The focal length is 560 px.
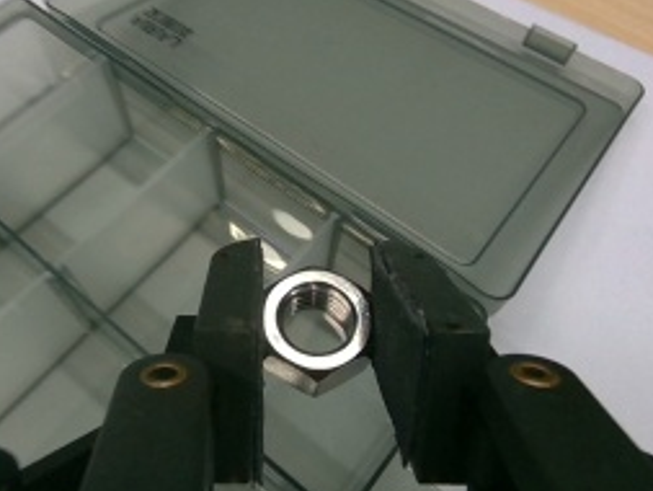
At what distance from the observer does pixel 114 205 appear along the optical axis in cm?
20.2

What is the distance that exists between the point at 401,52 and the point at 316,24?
0.040m

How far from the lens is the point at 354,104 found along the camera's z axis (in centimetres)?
22.9

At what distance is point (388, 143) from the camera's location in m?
0.220

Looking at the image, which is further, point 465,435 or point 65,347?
point 65,347

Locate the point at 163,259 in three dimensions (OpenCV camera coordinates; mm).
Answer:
(-57, 5, 192)

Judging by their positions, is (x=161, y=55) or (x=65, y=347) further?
(x=161, y=55)

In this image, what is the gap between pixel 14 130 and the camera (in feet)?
0.546

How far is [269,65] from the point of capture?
0.235m

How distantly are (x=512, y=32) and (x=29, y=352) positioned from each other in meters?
0.228

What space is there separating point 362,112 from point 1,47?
0.139 m

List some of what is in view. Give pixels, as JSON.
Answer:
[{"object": "silver hex nut", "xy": [313, 329]}]

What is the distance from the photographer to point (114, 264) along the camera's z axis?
16.6cm

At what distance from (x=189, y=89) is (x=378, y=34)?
87 mm

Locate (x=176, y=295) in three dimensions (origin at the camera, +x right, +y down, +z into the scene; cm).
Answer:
(-5.1, 1.7, 18.6)

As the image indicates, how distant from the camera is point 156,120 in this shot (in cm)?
20.2

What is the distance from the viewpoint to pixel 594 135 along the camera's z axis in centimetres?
22.7

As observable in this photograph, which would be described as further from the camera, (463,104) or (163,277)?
(463,104)
